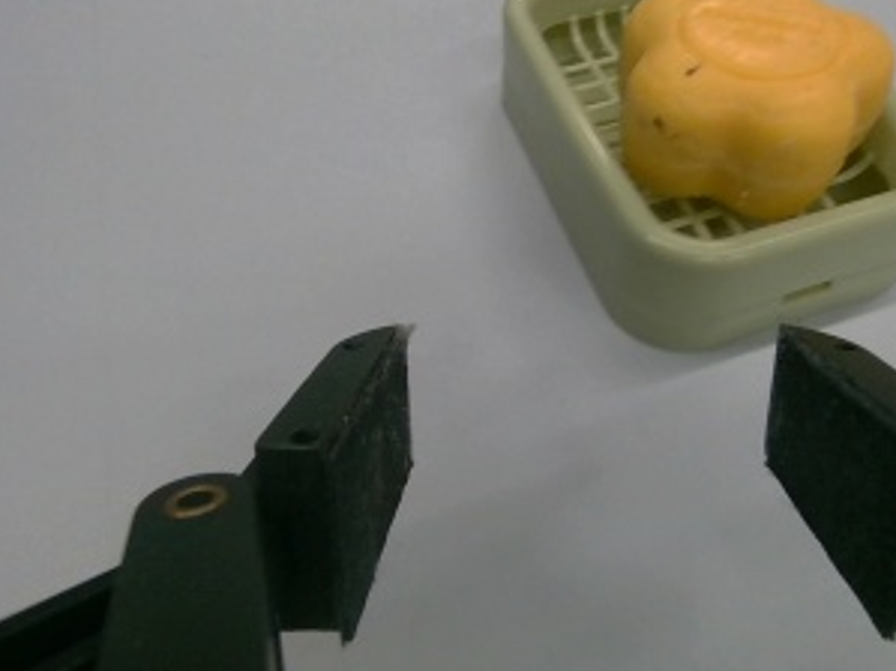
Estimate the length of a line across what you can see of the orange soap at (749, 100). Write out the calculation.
Physical span: about 6.1 cm
Edge pixels: (621, 100), (885, 100)
Span in the image = 885 - 621 = 264 px
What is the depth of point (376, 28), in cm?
23.8
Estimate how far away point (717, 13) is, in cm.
14.8
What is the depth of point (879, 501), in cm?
7.5
